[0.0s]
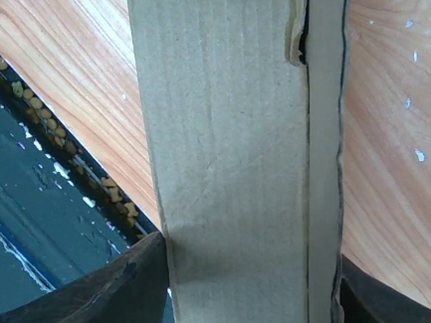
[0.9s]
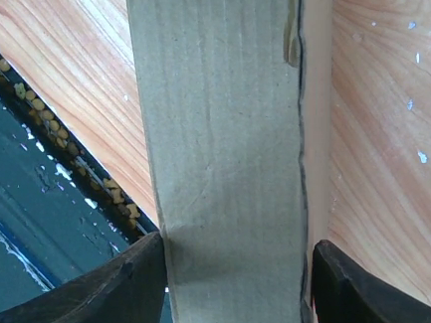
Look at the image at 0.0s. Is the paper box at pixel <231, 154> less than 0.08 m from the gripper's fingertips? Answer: yes
